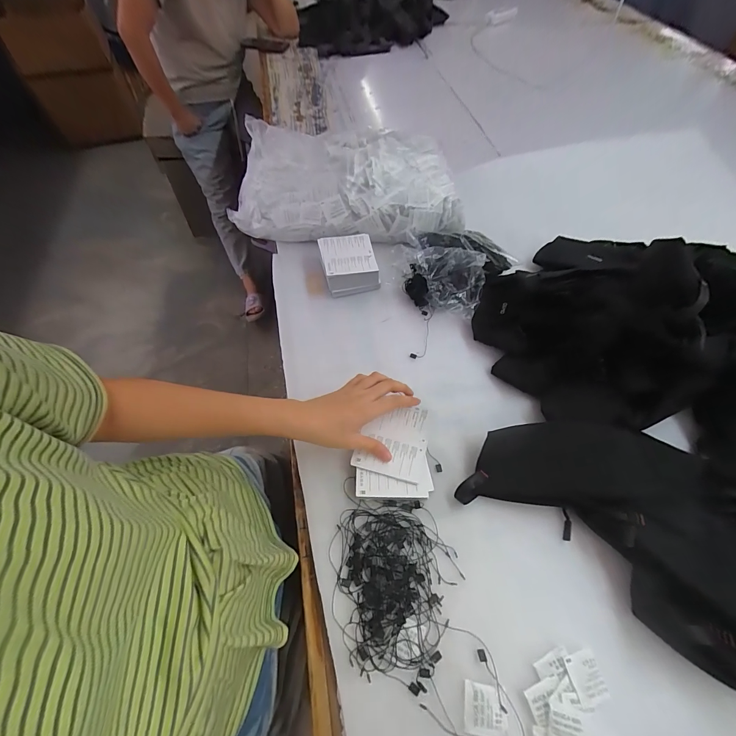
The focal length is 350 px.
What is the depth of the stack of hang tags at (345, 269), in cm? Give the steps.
Endpoints: (344, 236), (356, 293)
Real span ≈ 10.5 cm
Span in pixels = √((356 − 344)² + (293 − 236)²) = 58 px
Depth = focal length × real span / span in pixels = 350 × 10.5 / 58 = 63.4 cm
